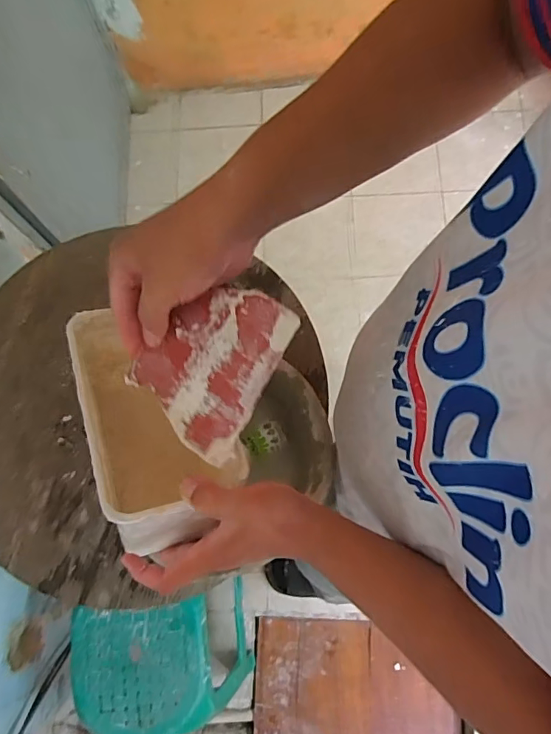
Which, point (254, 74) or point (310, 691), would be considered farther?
point (254, 74)

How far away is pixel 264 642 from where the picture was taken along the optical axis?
123.8 centimetres

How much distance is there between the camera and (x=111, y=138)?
1772 millimetres

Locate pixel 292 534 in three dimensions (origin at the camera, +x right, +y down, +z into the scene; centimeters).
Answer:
(1.3, 12.7, 35.6)

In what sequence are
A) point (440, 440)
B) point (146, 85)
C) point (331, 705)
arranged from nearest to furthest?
point (440, 440), point (331, 705), point (146, 85)

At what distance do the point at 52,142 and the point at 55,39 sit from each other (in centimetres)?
29.8

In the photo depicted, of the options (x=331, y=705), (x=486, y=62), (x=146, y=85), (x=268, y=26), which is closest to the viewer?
(x=486, y=62)

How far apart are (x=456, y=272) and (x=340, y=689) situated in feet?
4.303

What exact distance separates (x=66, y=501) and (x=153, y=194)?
1332mm

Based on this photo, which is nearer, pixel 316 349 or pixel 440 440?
pixel 440 440

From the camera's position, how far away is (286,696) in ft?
3.996

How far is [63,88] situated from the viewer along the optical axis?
165.2 cm

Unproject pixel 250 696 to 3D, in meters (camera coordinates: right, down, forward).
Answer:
(-0.066, 0.873, 1.227)

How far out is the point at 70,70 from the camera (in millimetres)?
1639

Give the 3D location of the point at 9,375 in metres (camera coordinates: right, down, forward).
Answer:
(-0.412, 0.014, 0.741)

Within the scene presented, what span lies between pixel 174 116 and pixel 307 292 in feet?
2.790

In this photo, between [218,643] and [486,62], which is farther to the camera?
[218,643]

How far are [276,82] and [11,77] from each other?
888mm

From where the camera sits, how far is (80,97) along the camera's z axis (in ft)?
5.525

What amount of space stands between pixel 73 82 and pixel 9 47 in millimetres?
201

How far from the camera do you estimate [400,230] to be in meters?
1.608

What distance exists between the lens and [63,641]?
108.7 cm

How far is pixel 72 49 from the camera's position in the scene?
1610 millimetres
